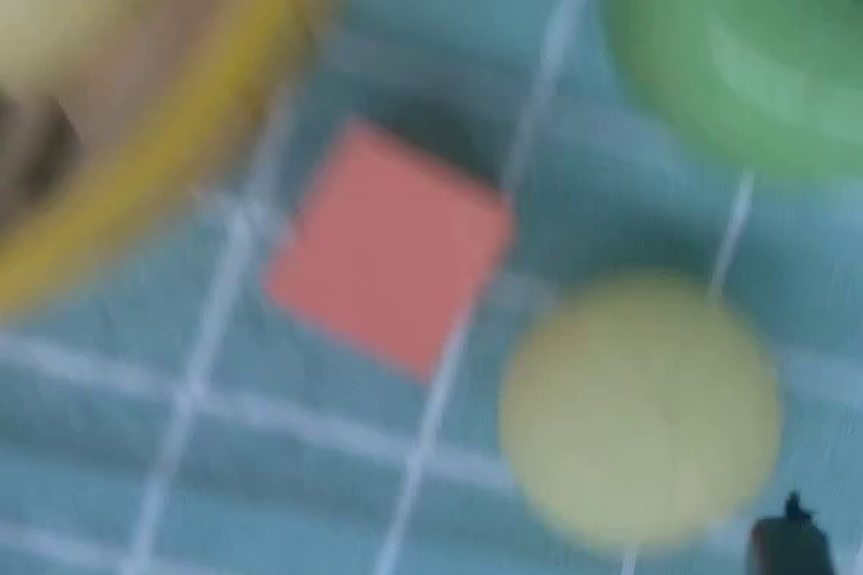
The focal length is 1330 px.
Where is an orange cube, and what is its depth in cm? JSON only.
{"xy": [384, 266], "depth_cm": 25.0}
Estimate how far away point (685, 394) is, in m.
0.256
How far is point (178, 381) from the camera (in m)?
0.283
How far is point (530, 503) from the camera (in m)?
0.288
